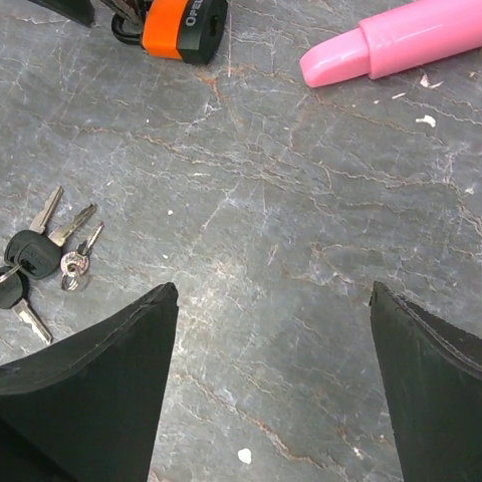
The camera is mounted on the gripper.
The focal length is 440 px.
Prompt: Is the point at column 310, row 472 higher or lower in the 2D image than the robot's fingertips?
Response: lower

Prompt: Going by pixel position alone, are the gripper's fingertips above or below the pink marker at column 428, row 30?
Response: below

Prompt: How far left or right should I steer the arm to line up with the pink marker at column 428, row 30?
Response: right: 8.0 centimetres

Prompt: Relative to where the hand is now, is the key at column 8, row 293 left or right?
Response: left

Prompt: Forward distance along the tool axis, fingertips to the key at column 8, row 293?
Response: 5.2 centimetres

